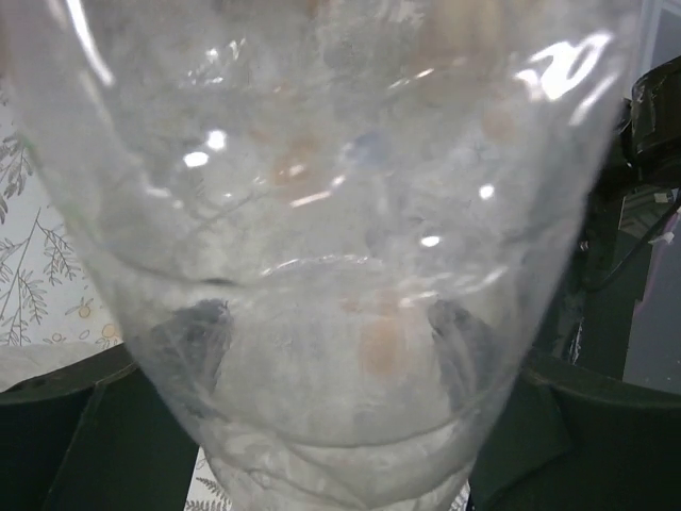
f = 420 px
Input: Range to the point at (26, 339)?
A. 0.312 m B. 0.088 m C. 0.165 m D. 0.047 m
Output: A.
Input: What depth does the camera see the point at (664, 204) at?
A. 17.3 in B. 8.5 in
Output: A.
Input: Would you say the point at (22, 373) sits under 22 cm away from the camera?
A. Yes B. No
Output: B.
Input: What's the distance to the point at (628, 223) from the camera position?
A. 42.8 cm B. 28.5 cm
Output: A.
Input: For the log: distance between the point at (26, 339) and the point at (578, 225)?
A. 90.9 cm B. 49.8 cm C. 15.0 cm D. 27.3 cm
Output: B.
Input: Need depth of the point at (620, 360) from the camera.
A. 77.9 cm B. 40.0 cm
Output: B.
